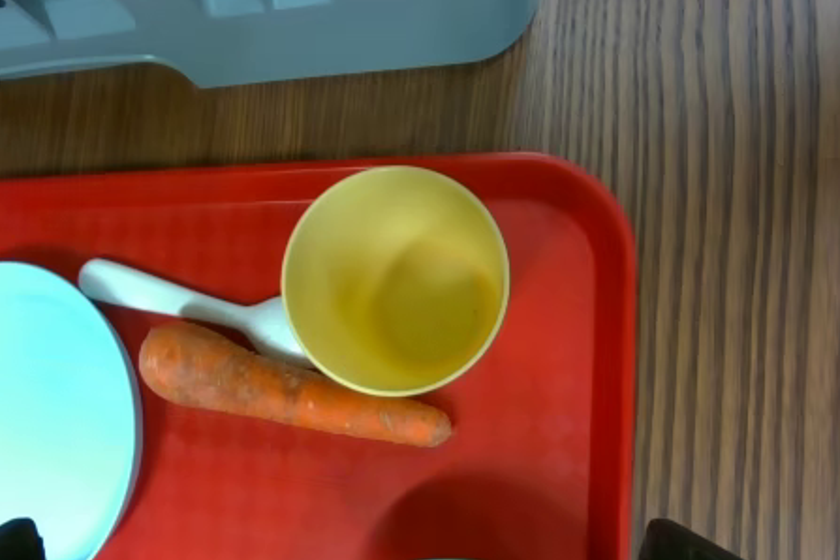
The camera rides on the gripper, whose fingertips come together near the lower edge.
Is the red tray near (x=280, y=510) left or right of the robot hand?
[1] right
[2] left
2
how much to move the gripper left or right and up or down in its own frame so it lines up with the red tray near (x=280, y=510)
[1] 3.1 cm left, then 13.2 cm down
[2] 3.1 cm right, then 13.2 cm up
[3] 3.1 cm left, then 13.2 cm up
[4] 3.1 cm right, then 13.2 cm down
1
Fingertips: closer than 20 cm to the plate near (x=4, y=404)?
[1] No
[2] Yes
1
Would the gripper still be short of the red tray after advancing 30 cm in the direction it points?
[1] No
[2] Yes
1
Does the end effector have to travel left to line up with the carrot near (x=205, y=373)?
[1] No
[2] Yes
2
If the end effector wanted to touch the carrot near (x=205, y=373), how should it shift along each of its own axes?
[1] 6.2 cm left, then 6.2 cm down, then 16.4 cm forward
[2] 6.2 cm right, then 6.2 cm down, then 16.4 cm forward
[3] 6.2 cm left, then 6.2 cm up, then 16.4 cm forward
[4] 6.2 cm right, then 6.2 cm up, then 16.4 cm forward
1
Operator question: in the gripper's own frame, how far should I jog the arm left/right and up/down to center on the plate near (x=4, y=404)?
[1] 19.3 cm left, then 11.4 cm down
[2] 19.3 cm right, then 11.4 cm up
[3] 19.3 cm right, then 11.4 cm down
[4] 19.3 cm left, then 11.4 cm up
1
